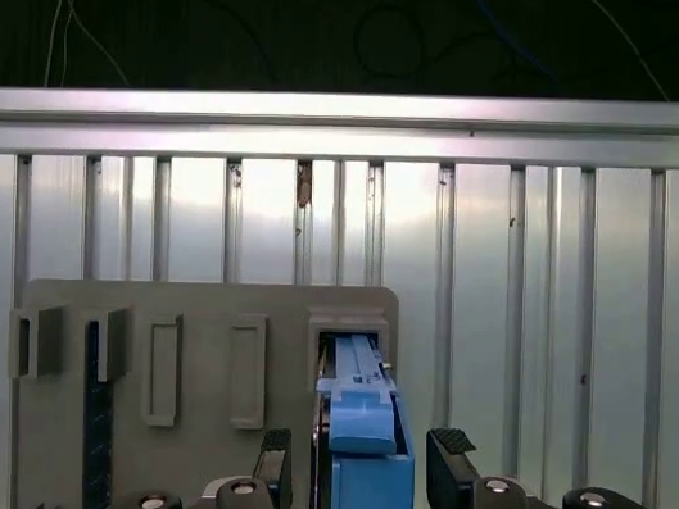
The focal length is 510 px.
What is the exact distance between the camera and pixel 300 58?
110.7 centimetres

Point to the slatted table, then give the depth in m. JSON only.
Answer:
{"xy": [538, 327], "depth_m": 0.288}

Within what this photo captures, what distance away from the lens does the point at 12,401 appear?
0.922 feet

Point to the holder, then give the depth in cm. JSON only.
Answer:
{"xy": [193, 327], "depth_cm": 27.5}

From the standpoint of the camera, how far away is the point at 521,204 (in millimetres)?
289

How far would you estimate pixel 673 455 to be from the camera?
0.287m

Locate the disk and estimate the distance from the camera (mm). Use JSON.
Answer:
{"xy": [365, 455], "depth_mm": 127}

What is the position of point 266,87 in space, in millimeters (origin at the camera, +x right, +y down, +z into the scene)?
(-160, -365, 1110)

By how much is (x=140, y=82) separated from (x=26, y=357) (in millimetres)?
1001

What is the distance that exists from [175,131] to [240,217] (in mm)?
61

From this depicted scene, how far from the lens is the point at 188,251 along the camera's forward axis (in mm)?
284

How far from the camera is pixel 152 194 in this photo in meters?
0.284

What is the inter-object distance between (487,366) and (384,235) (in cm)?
9.3

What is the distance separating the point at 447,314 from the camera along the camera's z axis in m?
0.288

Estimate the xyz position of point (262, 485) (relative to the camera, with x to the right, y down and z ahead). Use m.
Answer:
(-0.017, 0.050, 0.110)

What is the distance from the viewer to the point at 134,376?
0.903 ft

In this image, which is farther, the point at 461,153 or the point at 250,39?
the point at 250,39

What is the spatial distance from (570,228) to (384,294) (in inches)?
4.41

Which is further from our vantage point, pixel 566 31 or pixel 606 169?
pixel 566 31

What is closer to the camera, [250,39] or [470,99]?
[470,99]
